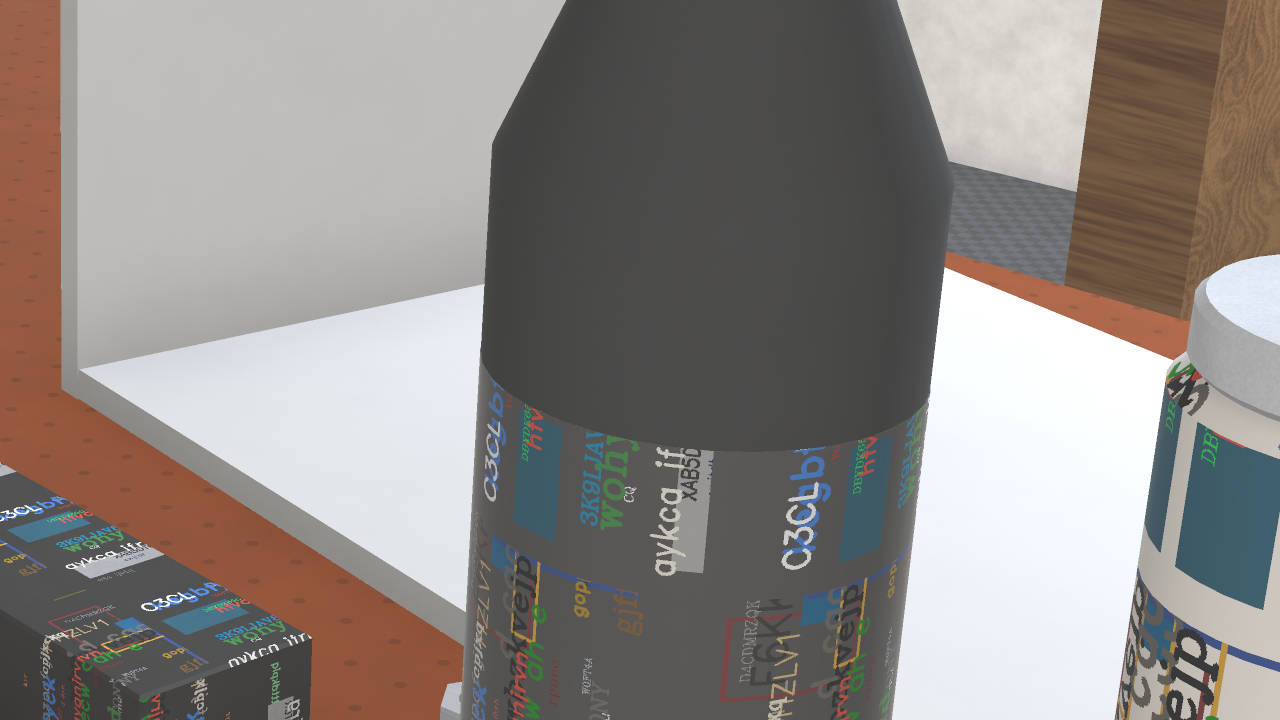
I'm checking: point (x=899, y=211) further than 29 inches from the camera? (yes/no)
no

I'm checking: point (x=817, y=626) further than 30 inches from the camera? (yes/no)
no

I'm checking: point (x=539, y=382) further than 10 inches from the camera? (yes/no)
yes

I'm checking: point (x=1110, y=293) further than 200 inches from the camera? (yes/no)
no

